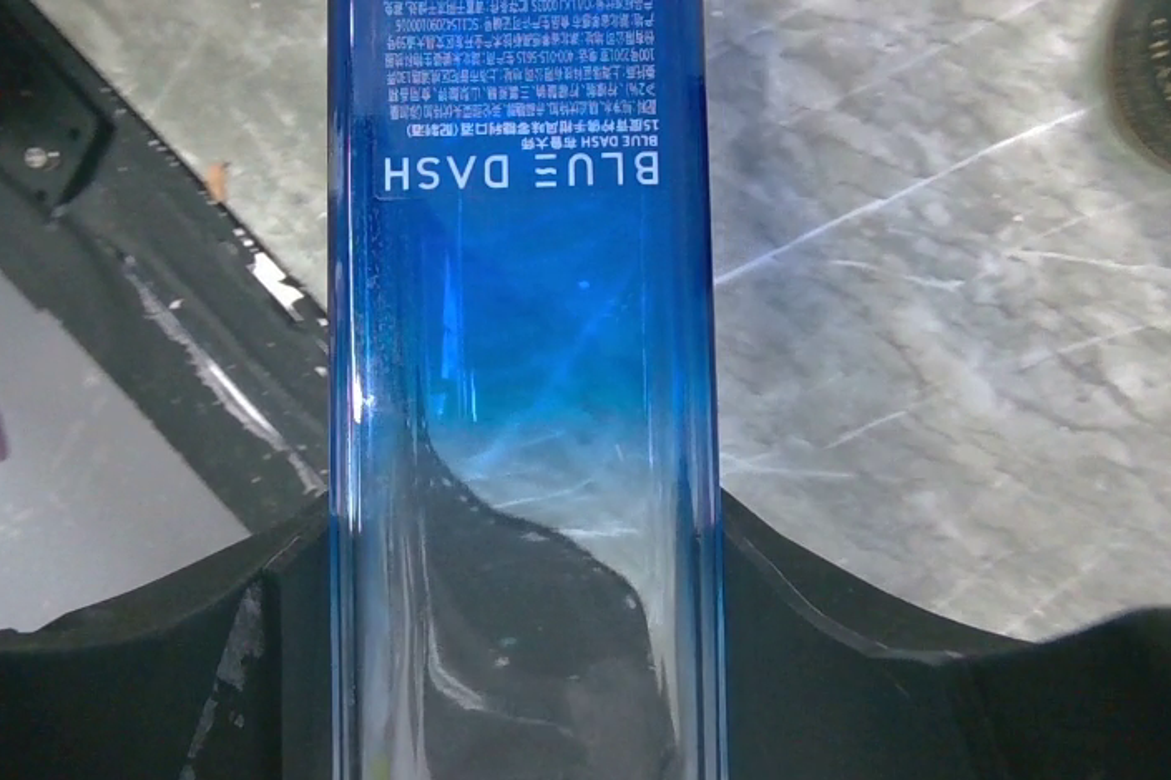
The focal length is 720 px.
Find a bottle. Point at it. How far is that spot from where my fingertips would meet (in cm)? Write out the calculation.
Where the fingertips would meet: at (534, 485), depth ≈ 14.9 cm
Bottle: at (527, 488), depth ≈ 10.5 cm
Ahead = object depth - fingertip depth = 10.5 - 14.9 = -4.4 cm
Right of the fingertips ≈ 0.1 cm
Down from the fingertips ≈ -0.5 cm
Distance = sqrt(ahead^2 + right^2 + down^2) = sqrt((-4.4)^2 + 0.1^2 + (-0.5)^2) = 4.4 cm
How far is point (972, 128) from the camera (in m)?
0.248
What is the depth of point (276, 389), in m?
0.354
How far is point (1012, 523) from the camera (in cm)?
26.7
